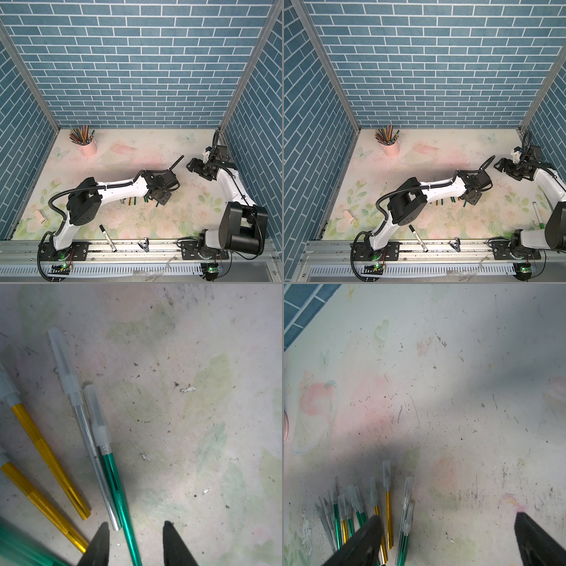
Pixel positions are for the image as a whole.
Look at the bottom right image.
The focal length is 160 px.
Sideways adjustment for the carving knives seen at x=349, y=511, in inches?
left: 7.8 inches

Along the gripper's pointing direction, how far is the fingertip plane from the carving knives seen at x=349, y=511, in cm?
15.9 centimetres

